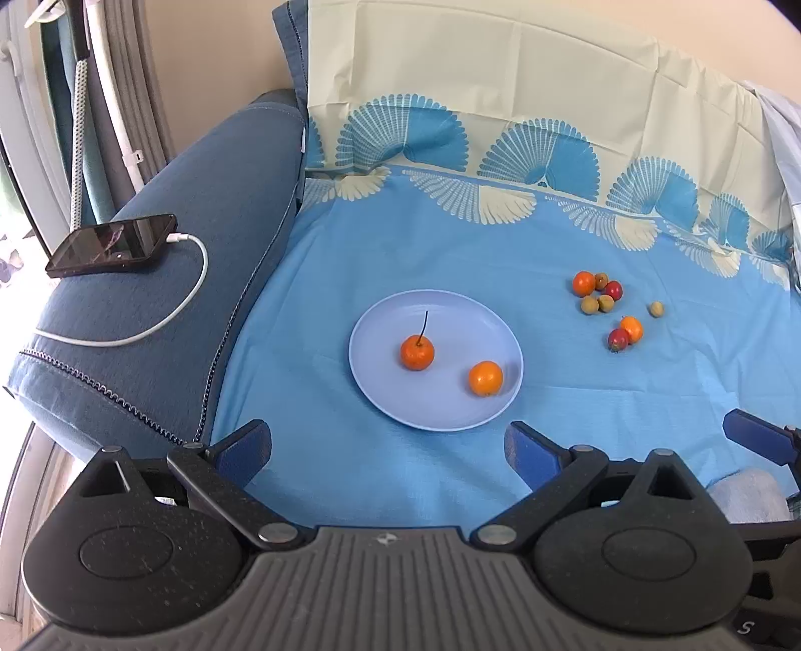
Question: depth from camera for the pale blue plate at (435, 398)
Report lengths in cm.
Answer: 37.9 centimetres

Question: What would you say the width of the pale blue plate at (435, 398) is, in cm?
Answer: 18.9 centimetres

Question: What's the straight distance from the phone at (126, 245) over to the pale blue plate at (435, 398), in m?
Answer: 0.345 metres

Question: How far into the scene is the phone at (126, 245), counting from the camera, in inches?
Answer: 11.0 inches

